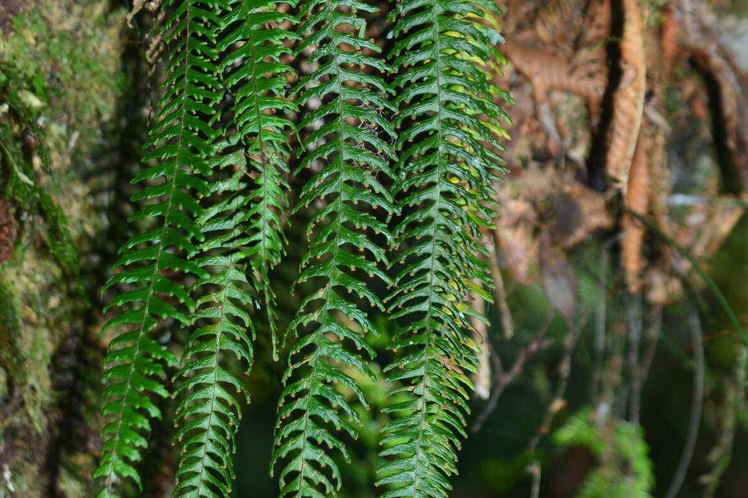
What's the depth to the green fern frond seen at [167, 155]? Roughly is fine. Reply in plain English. The distance between the camera and the green fern frond seen at [167, 155] comes out to 25 cm.
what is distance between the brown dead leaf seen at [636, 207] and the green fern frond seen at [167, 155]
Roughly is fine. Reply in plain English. The 3D distance between the brown dead leaf seen at [636, 207] and the green fern frond seen at [167, 155] comes to 23 cm.
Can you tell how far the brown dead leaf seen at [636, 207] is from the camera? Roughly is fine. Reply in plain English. Along the camera's viewing axis, the brown dead leaf seen at [636, 207] is 39 cm out.
